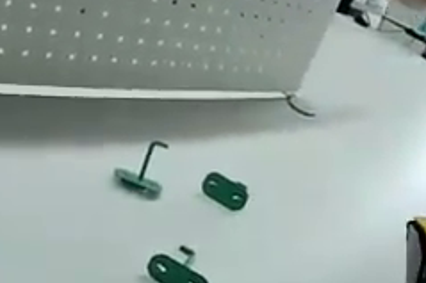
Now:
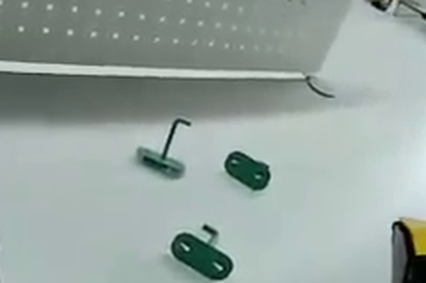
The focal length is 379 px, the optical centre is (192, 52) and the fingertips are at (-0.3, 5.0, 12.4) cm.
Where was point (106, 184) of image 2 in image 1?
[84, 205]
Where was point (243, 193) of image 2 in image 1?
[220, 213]
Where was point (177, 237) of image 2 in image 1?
[153, 258]
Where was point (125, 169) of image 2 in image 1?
[103, 191]
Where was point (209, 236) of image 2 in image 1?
[186, 257]
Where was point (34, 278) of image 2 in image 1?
out of view
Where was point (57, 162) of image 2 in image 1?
[36, 183]
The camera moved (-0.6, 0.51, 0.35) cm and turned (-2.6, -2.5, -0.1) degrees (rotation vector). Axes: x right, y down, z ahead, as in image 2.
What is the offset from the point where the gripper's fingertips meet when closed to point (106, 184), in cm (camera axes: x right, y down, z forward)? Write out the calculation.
Match in image 1: (84, 205)
Lens distortion: too large to triangulate
Estimated depth ≈ 27.8 cm
Right of the camera ≈ -6.8 cm
Down from the camera ≈ 10.3 cm
Offset = (right, down, depth) - fingertips = (-6.8, 10.3, 27.8) - (-0.3, 5.0, 12.4) = (-6.5, 5.3, 15.4) cm
Between the fingers? no
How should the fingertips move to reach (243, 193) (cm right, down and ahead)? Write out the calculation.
Match in image 1: (220, 213)
Lens distortion: too large to triangulate
Estimated depth ≈ 31.9 cm
Right of the camera ≈ 4.5 cm
Down from the camera ≈ 12.5 cm
Offset = (right, down, depth) - fingertips = (4.5, 12.5, 31.9) - (-0.3, 5.0, 12.4) = (4.8, 7.5, 19.5) cm
Between the fingers? no
